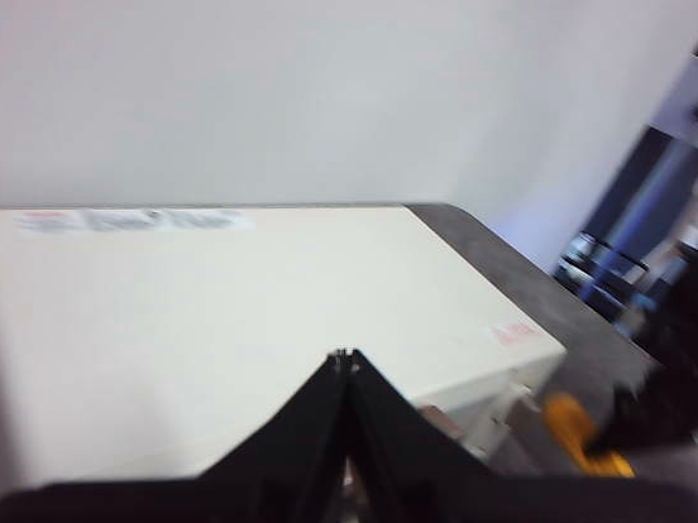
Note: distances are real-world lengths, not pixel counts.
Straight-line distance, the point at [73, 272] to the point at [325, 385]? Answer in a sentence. The direct distance between the point at [73, 272] and the point at [325, 385] works out to 9.6 in.
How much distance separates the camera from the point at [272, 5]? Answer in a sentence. The camera is separated from the point at [272, 5] by 25.9 in.
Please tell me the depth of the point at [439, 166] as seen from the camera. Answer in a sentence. The depth of the point at [439, 166] is 39.1 in.
